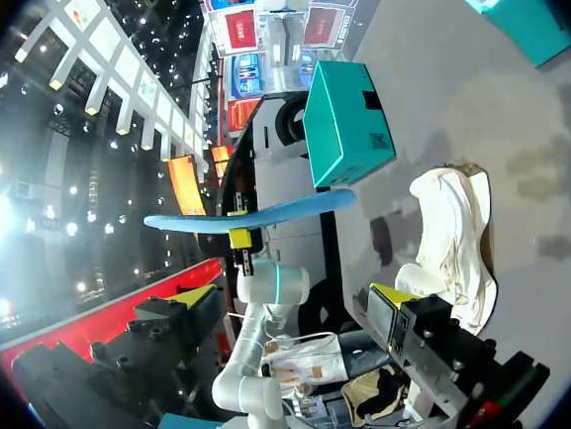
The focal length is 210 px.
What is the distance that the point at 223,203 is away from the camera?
2712 mm

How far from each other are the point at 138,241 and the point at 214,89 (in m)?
6.259

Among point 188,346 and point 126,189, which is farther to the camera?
point 126,189

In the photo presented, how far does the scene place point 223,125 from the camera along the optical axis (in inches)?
278.07

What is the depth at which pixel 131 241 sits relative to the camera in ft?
16.053

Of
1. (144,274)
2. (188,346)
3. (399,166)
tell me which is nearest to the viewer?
(188,346)

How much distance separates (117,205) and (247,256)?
625.3 cm

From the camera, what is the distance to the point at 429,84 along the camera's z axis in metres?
0.260

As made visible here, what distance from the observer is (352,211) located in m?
0.807

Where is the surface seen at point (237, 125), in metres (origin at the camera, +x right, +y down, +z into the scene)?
(-1.695, -3.133, 6.822)

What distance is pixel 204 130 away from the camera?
7118 mm

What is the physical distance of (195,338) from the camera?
8.1 cm

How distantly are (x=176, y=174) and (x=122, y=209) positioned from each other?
7.874 ft

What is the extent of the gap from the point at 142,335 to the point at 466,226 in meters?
0.309

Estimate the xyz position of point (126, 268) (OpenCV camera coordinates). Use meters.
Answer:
(-4.523, 1.506, 4.548)

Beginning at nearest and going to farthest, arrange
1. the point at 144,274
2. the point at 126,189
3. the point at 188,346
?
1. the point at 188,346
2. the point at 126,189
3. the point at 144,274

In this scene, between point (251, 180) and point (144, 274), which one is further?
point (144, 274)

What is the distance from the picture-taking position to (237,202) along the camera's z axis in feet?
1.103

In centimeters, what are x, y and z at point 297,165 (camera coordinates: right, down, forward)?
(15.9, -66.2, 281.4)

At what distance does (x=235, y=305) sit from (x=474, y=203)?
3.009 meters

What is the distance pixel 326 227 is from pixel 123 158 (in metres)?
5.950

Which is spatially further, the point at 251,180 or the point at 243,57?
the point at 243,57

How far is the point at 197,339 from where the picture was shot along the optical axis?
82 mm
